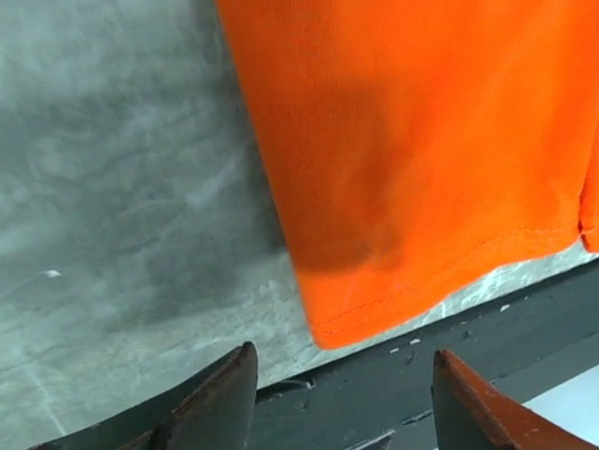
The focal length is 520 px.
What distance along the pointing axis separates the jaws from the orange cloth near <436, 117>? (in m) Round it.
0.05 meters along the approach axis.
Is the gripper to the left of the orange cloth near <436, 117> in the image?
Yes.
